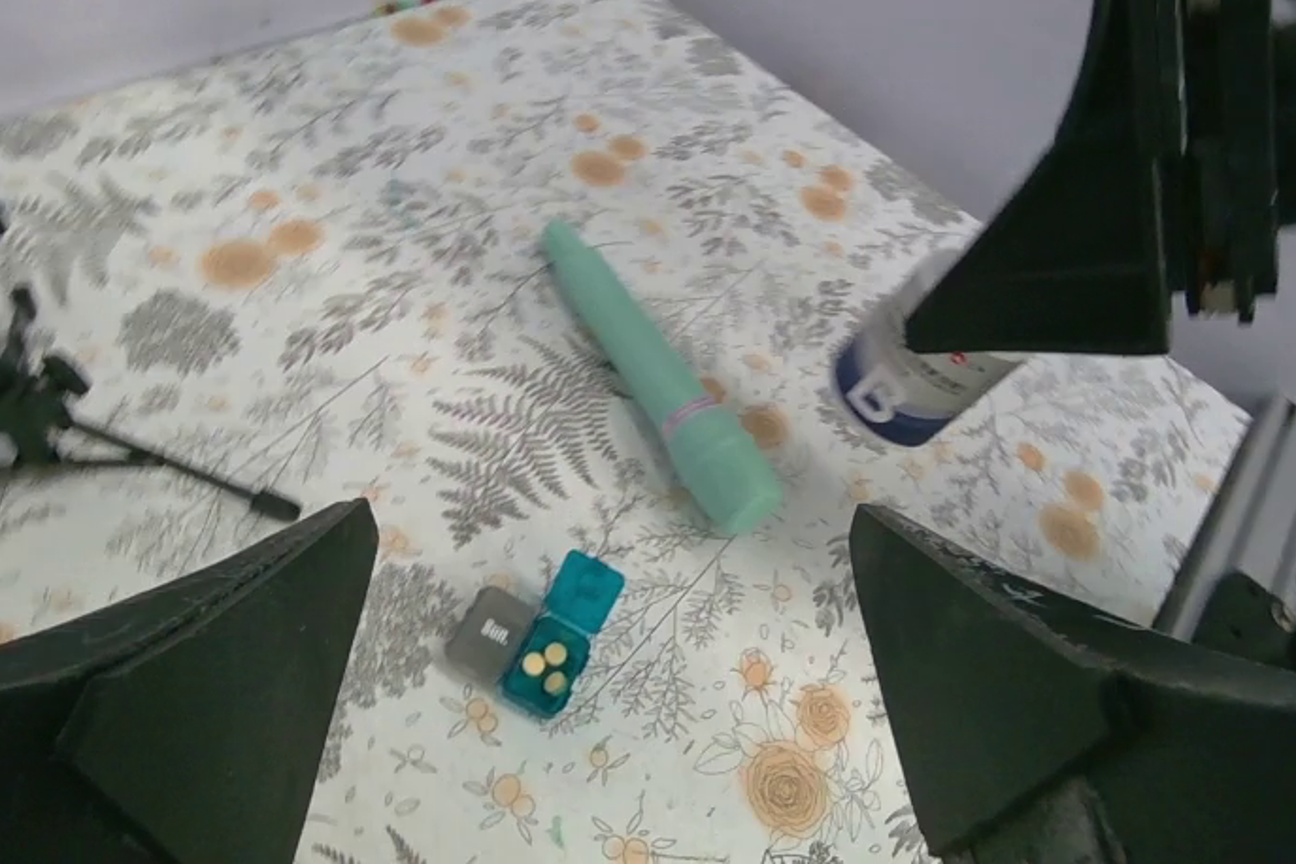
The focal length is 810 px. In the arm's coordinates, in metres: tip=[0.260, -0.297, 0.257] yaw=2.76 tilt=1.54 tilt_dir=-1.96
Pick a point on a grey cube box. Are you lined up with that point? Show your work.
Grey cube box: at (485, 642)
Where the gripper would land if lowered straight down: (486, 819)
Error right in the picture ≈ -0.010 m
Error up in the picture ≈ 0.067 m
Picture right, in the arm's axes = (cos(yaw), sin(yaw)) = (cos(2.76), sin(2.76)) = (-0.928, 0.372)
Picture up, in the arm's axes = (-sin(yaw), cos(yaw)) = (-0.372, -0.928)
Move = error right · picture right + error up · picture up = -0.010 · (-0.928, 0.372) + 0.067 · (-0.372, -0.928) = (-0.016, -0.066) m
Target = tip + move = (0.260, -0.297) + (-0.016, -0.066) = (0.244, -0.363) m
Length of the move = √((-0.016)² + (-0.066)²) = 0.068 m
Lined up (within 0.02 m)? 0.068 ≥ 0.02, so no
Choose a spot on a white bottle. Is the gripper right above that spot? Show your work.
White bottle: at (936, 382)
Where the gripper would land if lowered straight down: (486, 819)
Error right in the picture ≈ 0.144 m
Error up in the picture ≈ 0.128 m
Picture right, in the arm's axes = (cos(yaw), sin(yaw)) = (cos(2.76), sin(2.76)) = (-0.928, 0.372)
Picture up, in the arm's axes = (-sin(yaw), cos(yaw)) = (-0.372, -0.928)
Move = error right · picture right + error up · picture up = 0.144 · (-0.928, 0.372) + 0.128 · (-0.372, -0.928) = (-0.181, -0.065) m
Target = tip + move = (0.260, -0.297) + (-0.181, -0.065) = (0.079, -0.362) m
Length of the move = √((-0.181)² + (-0.065)²) = 0.192 m
Lined up (within 0.02 m)? 0.192 ≥ 0.02, so no
